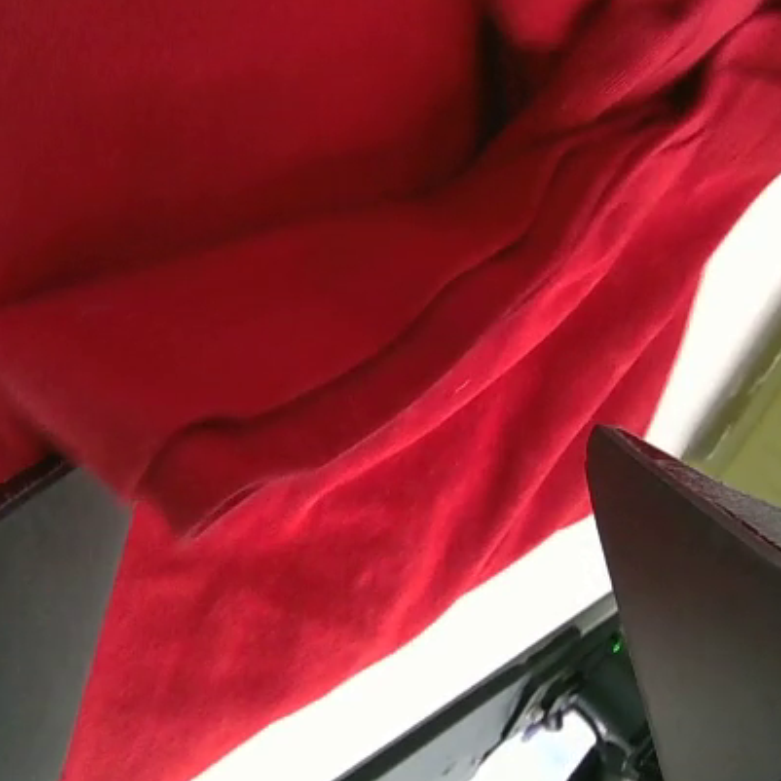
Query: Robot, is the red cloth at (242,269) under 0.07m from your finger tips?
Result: Yes.
